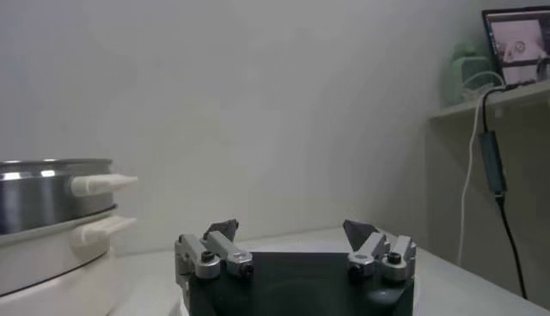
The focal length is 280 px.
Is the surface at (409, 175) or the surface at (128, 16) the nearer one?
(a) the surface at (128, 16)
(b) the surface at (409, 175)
a
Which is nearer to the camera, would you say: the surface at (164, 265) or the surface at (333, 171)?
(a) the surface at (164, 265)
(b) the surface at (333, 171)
a
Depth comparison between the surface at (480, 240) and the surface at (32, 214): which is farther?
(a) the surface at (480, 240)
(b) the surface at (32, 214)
a
